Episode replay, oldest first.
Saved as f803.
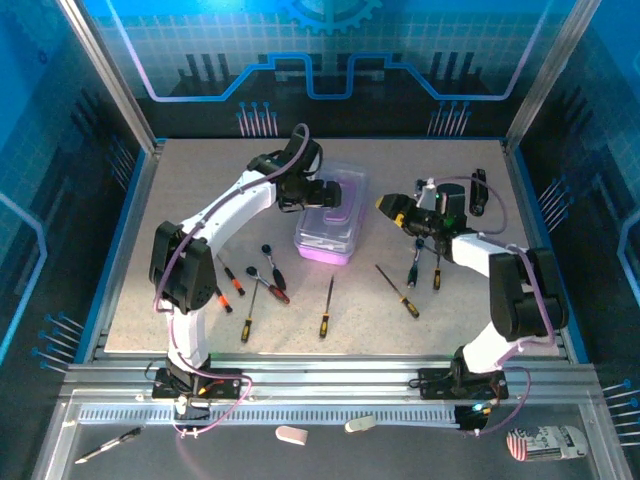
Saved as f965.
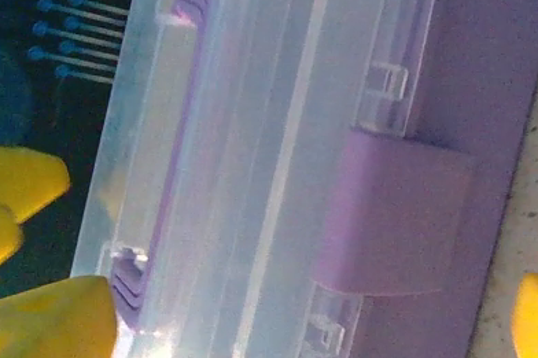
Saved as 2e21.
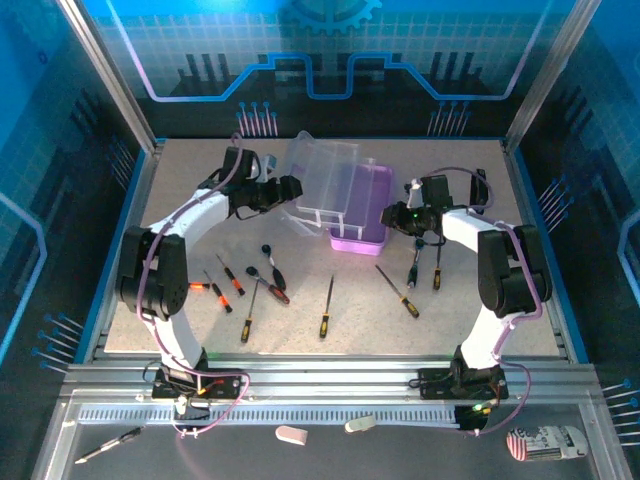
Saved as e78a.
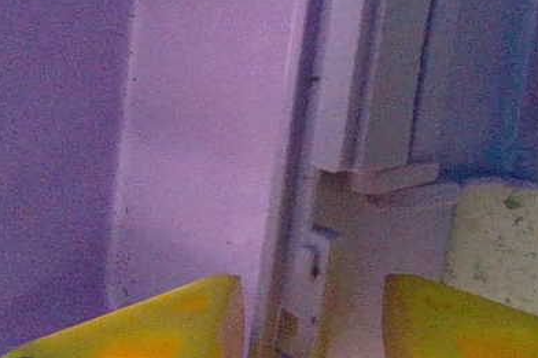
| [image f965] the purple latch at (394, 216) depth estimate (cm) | 16.2 |
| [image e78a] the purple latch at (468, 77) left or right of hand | right |
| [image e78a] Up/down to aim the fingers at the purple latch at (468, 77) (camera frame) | up |
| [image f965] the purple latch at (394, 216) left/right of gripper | right |
